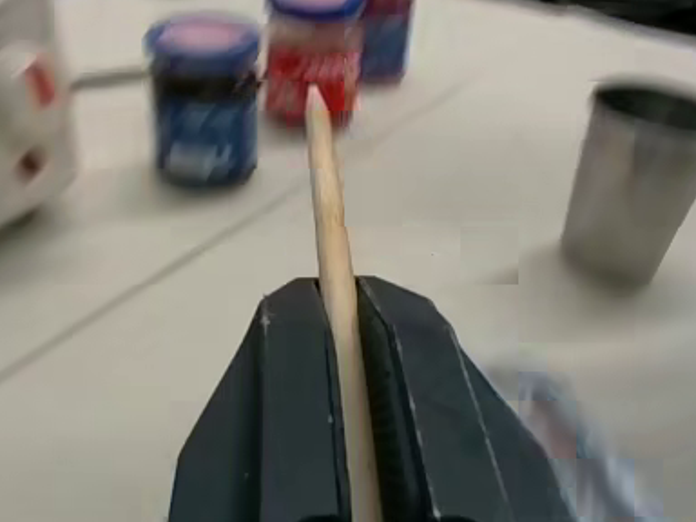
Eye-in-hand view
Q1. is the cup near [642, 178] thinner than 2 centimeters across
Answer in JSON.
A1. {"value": false}

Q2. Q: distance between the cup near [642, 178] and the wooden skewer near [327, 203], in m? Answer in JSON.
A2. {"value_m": 0.255}

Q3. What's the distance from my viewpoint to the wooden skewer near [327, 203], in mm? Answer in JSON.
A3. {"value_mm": 110}

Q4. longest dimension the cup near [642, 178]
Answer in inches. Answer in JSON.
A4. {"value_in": 3.8}

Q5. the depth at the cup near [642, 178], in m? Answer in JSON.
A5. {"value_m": 0.313}

